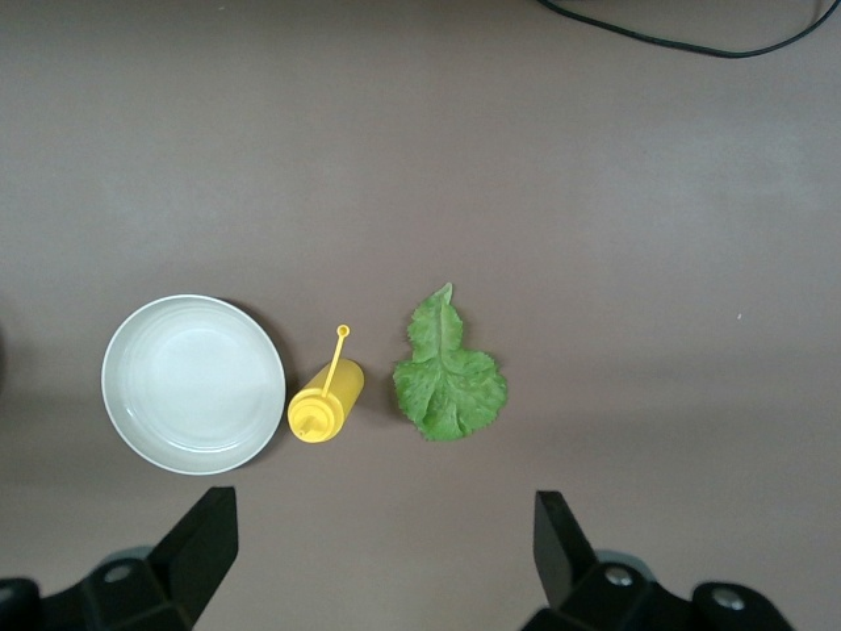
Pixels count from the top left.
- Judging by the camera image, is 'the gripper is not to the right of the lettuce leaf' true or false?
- true
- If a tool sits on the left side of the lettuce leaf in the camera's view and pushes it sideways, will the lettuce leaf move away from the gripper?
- yes
